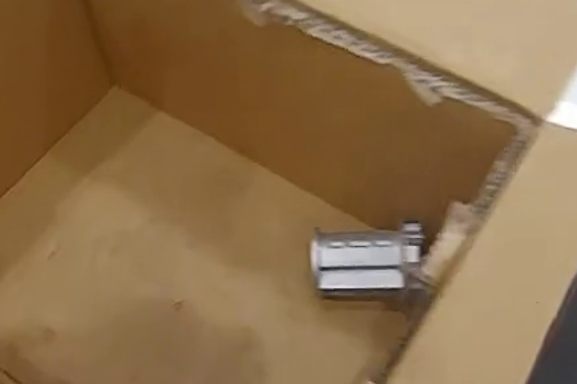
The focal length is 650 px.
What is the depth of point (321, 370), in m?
0.383
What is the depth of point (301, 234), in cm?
42.7
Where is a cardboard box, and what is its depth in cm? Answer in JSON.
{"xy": [97, 106], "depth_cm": 48.7}
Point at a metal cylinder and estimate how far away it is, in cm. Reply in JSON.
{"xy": [351, 262], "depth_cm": 37.4}
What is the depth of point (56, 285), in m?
0.416
